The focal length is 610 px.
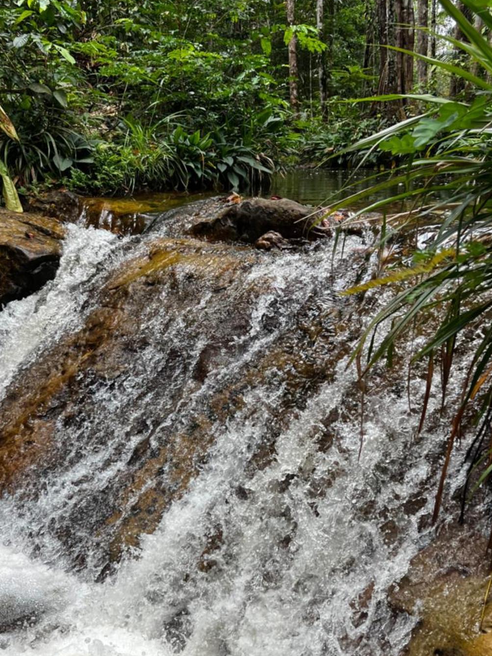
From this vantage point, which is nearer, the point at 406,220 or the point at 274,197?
the point at 406,220

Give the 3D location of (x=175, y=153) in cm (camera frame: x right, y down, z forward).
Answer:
(-82, -202, 719)

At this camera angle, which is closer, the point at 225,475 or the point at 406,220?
the point at 406,220

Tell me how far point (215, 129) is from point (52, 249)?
10.0 ft

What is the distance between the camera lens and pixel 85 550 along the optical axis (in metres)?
3.01

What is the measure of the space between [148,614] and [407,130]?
7.20ft

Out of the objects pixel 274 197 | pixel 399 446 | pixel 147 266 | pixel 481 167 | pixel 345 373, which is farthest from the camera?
pixel 274 197

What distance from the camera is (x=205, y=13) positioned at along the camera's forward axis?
333 inches

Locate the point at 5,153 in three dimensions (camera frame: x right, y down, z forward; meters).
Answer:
(-2.45, -1.76, 6.21)

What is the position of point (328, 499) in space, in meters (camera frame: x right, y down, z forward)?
(0.37, 0.77, 2.68)

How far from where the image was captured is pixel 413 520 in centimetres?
240

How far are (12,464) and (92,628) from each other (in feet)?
4.65

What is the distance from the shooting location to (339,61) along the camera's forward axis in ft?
57.8

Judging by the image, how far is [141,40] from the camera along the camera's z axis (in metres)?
8.87

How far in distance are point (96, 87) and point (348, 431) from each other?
662cm

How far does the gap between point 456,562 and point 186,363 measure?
213 centimetres

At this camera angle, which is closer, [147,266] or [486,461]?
[486,461]

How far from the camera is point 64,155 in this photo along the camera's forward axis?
6688mm

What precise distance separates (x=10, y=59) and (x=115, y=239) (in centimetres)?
218

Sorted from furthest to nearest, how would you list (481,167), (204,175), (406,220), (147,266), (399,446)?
(204,175), (147,266), (399,446), (406,220), (481,167)

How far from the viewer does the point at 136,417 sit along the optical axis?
3.65 m

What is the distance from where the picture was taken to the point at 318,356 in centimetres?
345

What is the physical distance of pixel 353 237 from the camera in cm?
510
